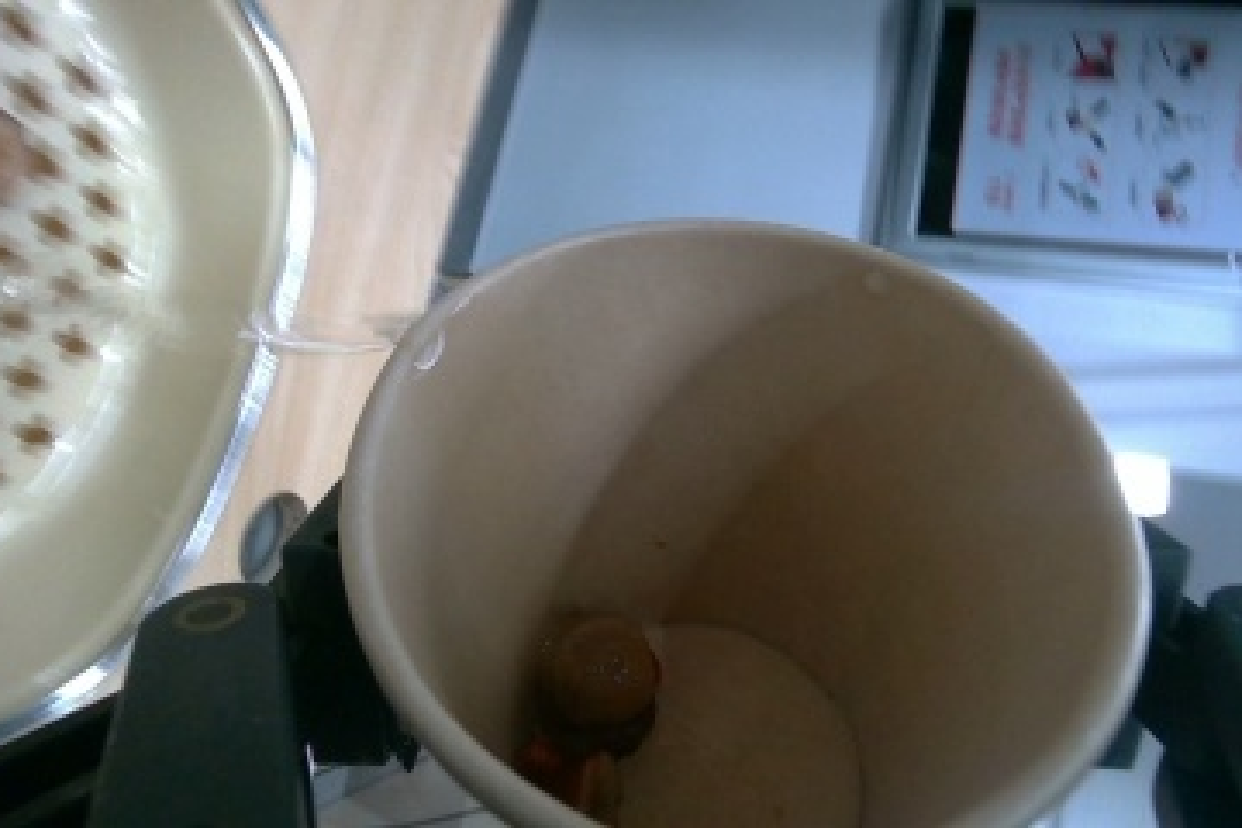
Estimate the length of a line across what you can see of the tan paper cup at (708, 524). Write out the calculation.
Real size ≈ 7.3 cm
Endpoints: (343, 524), (1133, 524)
Size in the image = 1133 − 343 = 790 px
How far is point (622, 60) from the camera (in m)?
1.628
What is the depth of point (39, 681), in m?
0.123
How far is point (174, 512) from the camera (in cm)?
14.6
